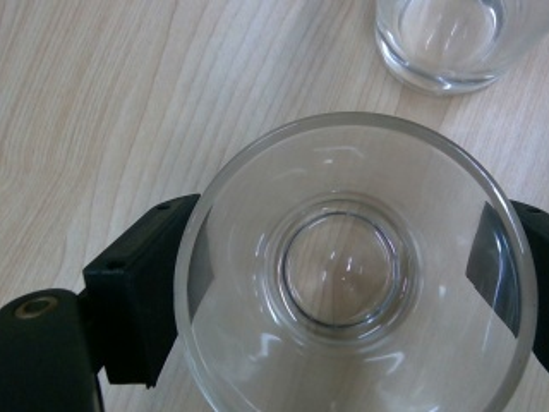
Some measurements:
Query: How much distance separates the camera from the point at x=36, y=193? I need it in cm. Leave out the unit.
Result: 18.6
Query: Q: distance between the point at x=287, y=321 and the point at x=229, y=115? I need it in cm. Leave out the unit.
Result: 9.4
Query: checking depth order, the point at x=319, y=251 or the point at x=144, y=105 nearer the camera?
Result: point at x=319, y=251
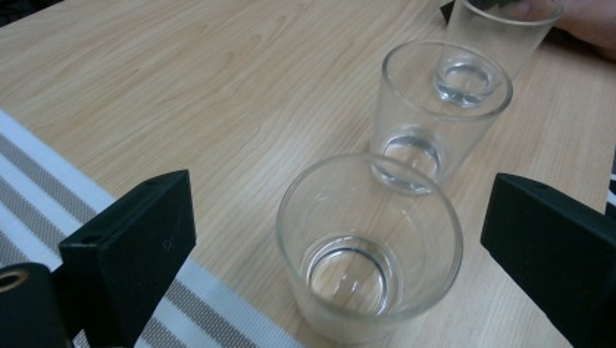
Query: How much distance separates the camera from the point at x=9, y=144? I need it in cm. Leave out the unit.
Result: 26.2
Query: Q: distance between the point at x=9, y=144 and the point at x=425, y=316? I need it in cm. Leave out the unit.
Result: 34.2
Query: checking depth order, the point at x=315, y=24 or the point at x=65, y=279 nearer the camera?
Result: point at x=65, y=279
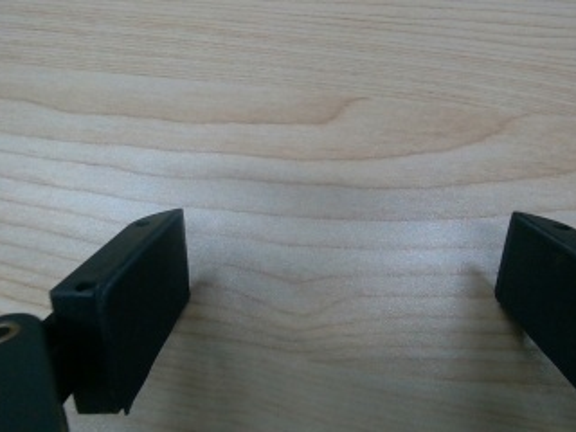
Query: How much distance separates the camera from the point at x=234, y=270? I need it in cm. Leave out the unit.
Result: 10.4
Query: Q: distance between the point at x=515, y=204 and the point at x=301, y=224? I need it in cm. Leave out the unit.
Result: 6.1
